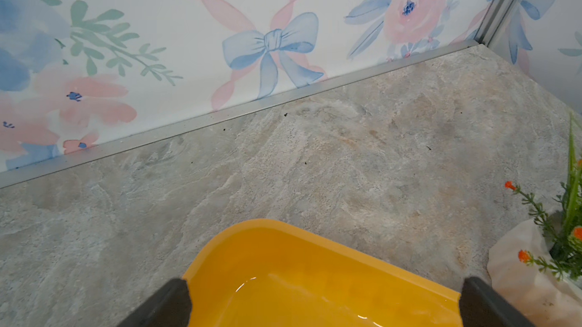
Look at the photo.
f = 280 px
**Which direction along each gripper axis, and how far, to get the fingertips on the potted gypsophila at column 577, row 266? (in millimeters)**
188 millimeters right, 93 millimeters down, 82 millimeters forward

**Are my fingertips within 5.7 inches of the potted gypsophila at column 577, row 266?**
no

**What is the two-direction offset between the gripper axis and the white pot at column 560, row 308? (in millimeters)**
187 millimeters right, 134 millimeters down

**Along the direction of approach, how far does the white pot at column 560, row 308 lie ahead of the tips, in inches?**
around 3.1 inches

